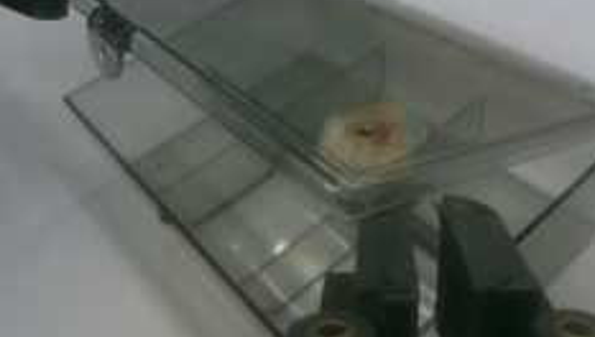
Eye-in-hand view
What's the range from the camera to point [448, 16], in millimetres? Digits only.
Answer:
307
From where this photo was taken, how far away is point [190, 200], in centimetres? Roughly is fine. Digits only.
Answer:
25
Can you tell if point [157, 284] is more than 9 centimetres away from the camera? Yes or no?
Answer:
yes
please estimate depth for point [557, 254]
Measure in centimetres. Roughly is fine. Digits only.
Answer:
17
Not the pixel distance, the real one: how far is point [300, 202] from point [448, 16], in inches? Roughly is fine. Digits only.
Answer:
6
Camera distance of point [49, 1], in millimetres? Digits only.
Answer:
220
